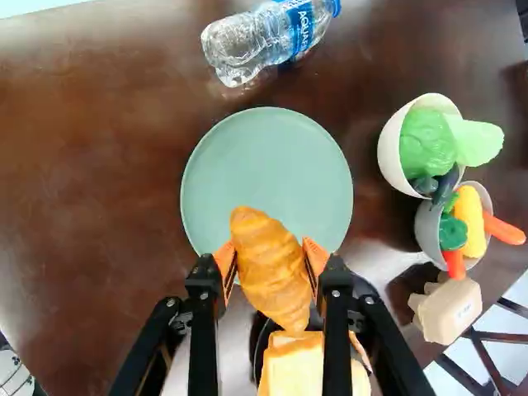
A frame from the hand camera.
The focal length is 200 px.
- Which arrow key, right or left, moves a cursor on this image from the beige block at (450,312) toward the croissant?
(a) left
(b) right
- a
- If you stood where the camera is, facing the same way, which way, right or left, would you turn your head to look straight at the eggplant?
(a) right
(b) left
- a
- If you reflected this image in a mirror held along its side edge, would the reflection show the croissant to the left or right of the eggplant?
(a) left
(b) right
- b
